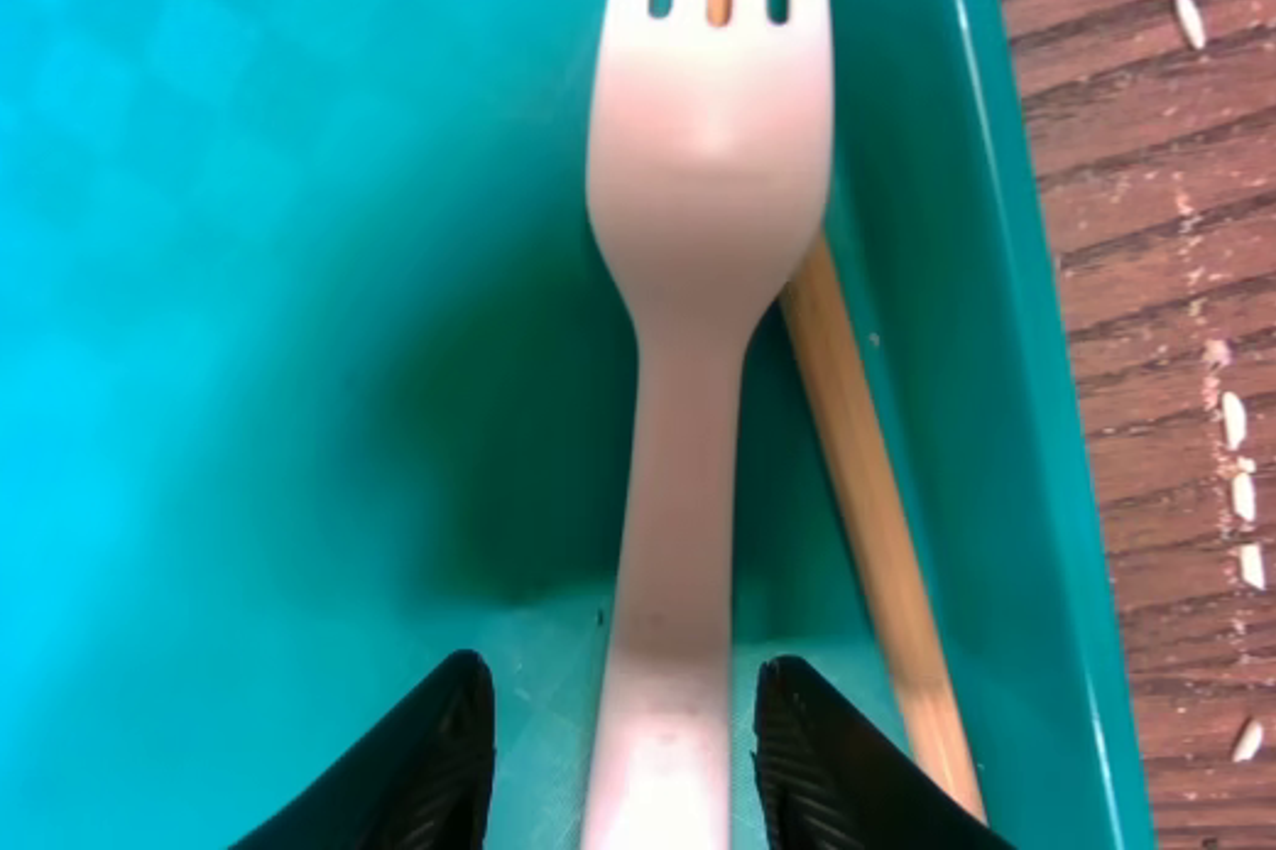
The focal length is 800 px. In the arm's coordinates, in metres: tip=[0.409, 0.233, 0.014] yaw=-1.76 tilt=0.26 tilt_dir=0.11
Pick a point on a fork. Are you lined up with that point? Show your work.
Fork: at (709, 148)
Spot straight below the gripper: (630, 635)
Gap right in the image ≈ 0.009 m
Gap up in the image ≈ 0.064 m
Image right, in the arm's axes = (cos(yaw), sin(yaw)) = (cos(-1.76), sin(-1.76)) = (-0.188, -0.982)
Image up, in the arm's axes = (-sin(yaw), cos(yaw)) = (0.982, -0.188)
Move = gap right × image right + gap up × image up = 0.009 × (-0.188, -0.982) + 0.064 × (0.982, -0.188) = (0.061, -0.021) m
New position = tip + move = (0.409, 0.233) + (0.061, -0.021) = (0.470, 0.212) m
Length of the move = √(0.061² + (-0.021)²) = 0.065 m
Lined up (within 0.02 m)? 0.065 ≥ 0.02, so no
